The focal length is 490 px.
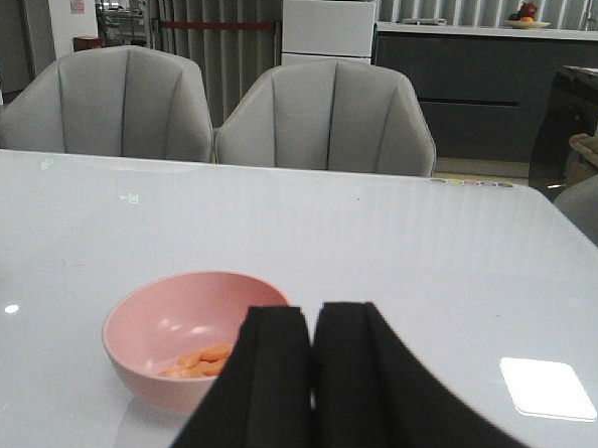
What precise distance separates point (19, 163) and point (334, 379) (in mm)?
929

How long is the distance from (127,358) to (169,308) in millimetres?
56

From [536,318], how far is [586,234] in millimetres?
316

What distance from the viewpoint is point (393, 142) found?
3.527 ft

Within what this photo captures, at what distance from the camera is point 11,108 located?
1.10 m

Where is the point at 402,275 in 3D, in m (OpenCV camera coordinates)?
(0.115, 0.057, 0.553)

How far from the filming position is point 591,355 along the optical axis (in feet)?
1.43

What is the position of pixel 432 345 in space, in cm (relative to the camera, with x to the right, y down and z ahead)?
(11.7, 10.7, 44.0)

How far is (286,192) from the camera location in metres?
0.78

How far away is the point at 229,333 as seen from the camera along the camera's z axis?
1.360 ft

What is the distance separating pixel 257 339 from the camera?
9.7 centimetres

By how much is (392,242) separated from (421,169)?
0.44 m

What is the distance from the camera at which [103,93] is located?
117.8cm

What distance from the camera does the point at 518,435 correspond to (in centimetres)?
35.3

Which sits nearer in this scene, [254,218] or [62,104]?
[254,218]

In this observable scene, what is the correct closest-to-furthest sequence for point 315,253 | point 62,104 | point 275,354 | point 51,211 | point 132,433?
point 275,354 < point 132,433 < point 315,253 < point 51,211 < point 62,104

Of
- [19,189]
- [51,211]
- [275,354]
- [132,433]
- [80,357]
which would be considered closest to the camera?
[275,354]

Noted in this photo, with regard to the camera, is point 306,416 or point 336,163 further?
point 336,163

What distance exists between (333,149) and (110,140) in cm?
53.9

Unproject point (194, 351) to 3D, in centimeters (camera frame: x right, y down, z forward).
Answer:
(-8.3, 10.2, 40.2)

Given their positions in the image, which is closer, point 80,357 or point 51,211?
point 80,357

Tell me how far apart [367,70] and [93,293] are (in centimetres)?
84.8

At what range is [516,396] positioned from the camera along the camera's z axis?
0.39 metres
